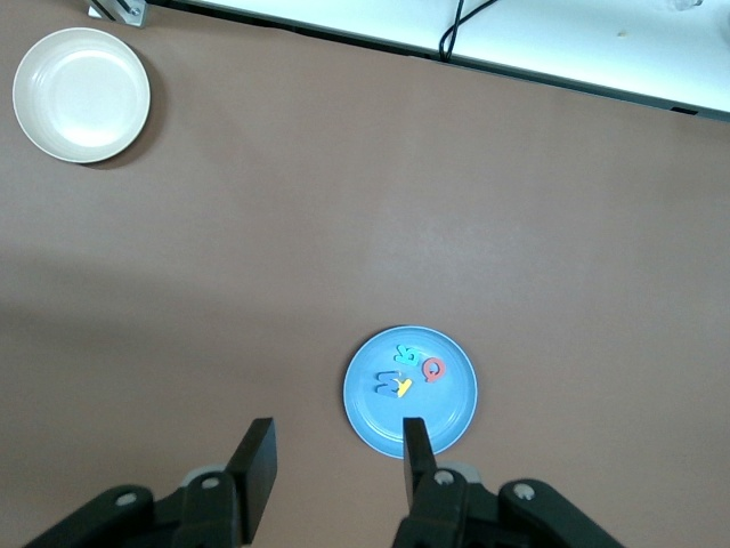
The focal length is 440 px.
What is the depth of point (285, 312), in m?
0.673
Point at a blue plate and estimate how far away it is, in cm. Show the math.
Pixel: (408, 371)
Edges: (345, 398), (476, 382)
Size in the image = √((476 − 345)² + (398 − 382)²) = 132 px
Real size ≈ 19.7 cm
Distance = focal length × real size / size in the image = 440 × 19.7 / 132 = 65.7 cm
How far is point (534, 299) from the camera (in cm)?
67.5
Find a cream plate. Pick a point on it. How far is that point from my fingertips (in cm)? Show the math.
Where the fingertips would meet: pixel (338, 436), depth ≈ 16.4 cm
Cream plate: pixel (82, 85), depth ≈ 67.1 cm
Forward = object depth − fingertip depth = 67.1 − 16.4 = 50.7 cm
Right of the fingertips ≈ -42.6 cm
Down from the fingertips ≈ -35.3 cm
Distance = √(forward² + right² + down²) = √(50.7² + (-42.6)² + (-35.3)²) = 75.0 cm
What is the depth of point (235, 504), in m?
0.106
